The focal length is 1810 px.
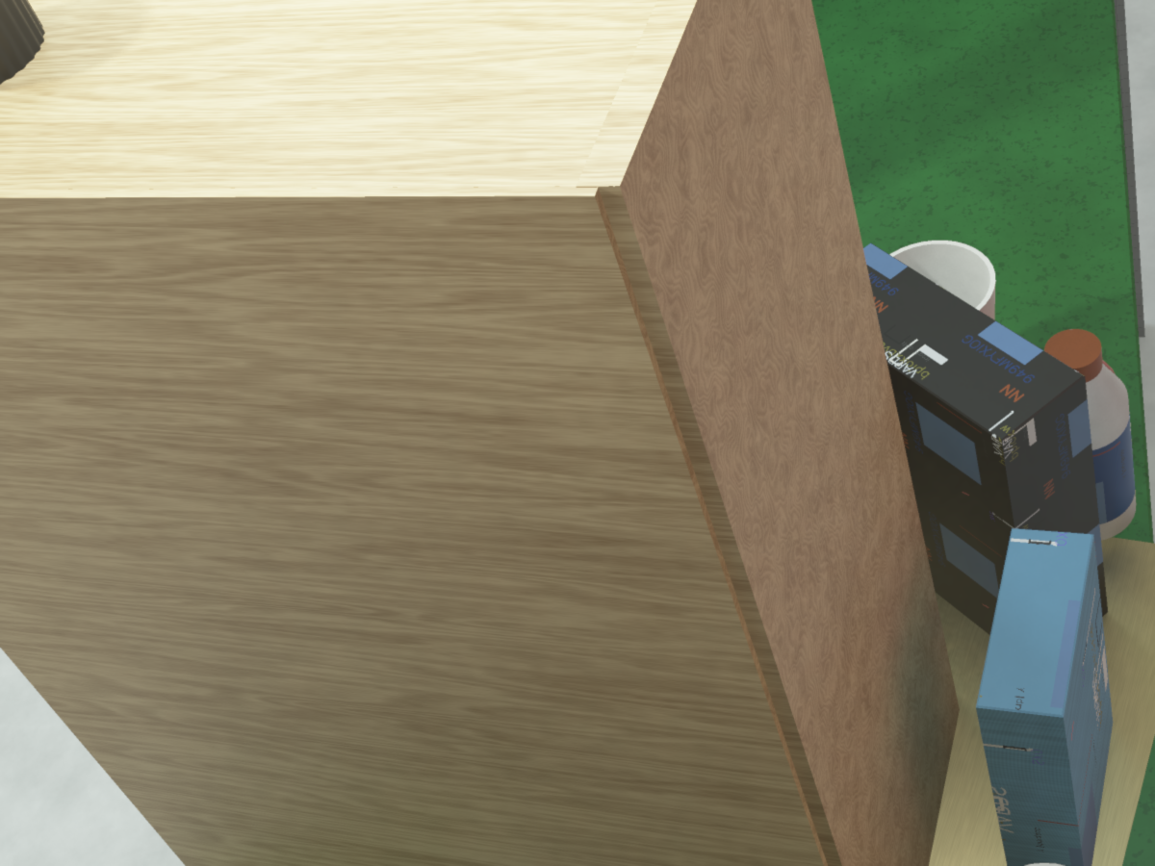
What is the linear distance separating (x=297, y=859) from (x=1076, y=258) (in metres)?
0.651

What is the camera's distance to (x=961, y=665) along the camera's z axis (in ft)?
3.372

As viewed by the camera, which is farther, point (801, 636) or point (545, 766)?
point (545, 766)

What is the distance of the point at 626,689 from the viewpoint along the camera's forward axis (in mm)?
712

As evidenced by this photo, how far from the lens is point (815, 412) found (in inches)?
27.77

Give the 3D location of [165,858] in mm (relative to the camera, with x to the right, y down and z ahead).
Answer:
(-429, 443, 1880)

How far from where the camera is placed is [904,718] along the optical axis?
0.879m

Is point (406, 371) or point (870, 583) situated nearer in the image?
point (406, 371)

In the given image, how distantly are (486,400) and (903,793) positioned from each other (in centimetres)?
39.3

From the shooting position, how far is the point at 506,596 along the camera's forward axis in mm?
685

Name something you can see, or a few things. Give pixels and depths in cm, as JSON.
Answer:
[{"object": "box", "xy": [1047, 700], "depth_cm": 80.8}]

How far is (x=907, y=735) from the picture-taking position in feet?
2.909

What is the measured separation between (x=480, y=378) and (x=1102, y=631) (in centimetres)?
45.6

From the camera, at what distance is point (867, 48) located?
4.707 ft

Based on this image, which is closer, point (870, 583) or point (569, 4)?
point (569, 4)

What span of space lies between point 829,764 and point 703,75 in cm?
31.7

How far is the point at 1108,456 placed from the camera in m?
1.009

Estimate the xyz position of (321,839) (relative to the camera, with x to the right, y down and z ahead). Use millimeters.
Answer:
(-130, 207, 918)
